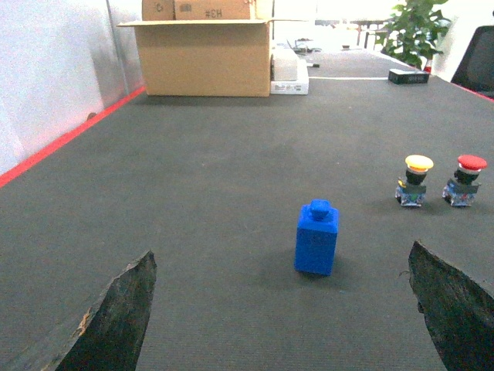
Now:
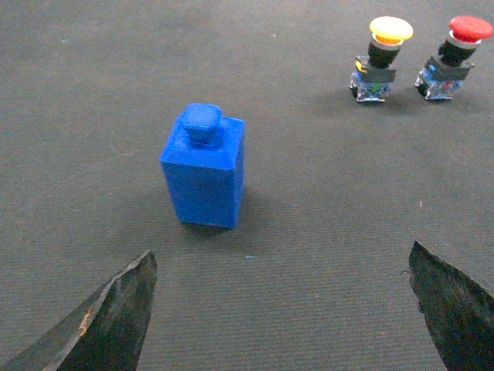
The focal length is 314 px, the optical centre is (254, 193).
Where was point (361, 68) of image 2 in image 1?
[402, 184]
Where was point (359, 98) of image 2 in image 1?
[402, 203]
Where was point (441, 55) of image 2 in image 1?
[456, 177]
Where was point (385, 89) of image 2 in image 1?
[420, 198]
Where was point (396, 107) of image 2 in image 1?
[429, 209]
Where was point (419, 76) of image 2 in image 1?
[444, 190]
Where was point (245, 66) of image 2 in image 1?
[322, 182]
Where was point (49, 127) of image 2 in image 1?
[205, 214]
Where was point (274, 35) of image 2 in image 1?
[338, 163]
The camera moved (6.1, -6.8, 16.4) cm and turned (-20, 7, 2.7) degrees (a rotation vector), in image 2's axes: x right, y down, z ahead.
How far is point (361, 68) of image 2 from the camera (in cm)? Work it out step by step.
Match in image 1: (402, 184)
Lens distortion: small
Without the rotation = (402, 184) rotated by (20, -7, -2.7) degrees = (363, 65)
Shift in y = 65 - 68 = -3 px, too small to triangulate
Depth ~ 31.8 cm
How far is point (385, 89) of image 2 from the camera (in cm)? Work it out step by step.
Match in image 1: (420, 198)
Lens distortion: small
Without the rotation = (420, 198) rotated by (20, -7, -2.7) degrees = (379, 80)
Shift in y = 80 - 89 = -9 px, too small to triangulate
Depth ~ 33.3 cm
